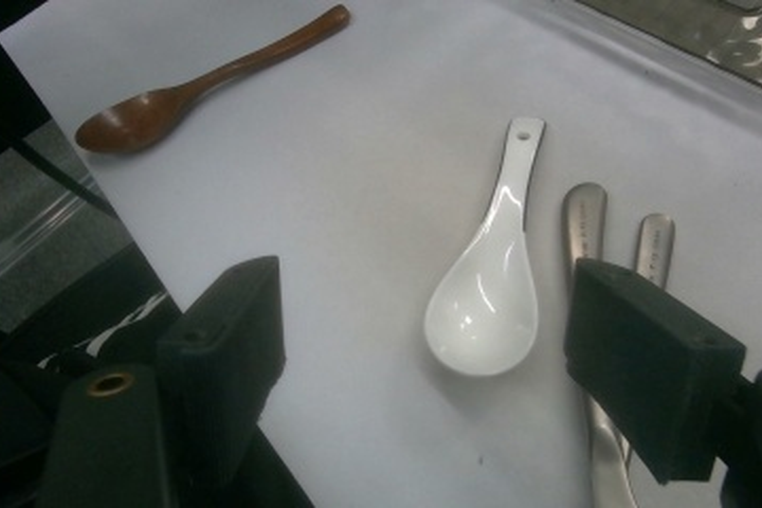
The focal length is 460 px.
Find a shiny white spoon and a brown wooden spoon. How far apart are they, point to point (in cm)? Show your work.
Shiny white spoon: pixel (481, 322), depth ≈ 18.3 cm
Brown wooden spoon: pixel (130, 125), depth ≈ 27.4 cm
Offset across the image ≈ 21.7 cm
Depth offset = 27.4 - 18.3 = 9.1 cm
Total distance = √(offset across the image² + depth offset²) = √(21.7² + 9.1²) = 23.5 cm
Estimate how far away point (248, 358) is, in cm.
7.9
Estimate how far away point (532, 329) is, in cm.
17.7
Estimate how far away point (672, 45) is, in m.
0.228
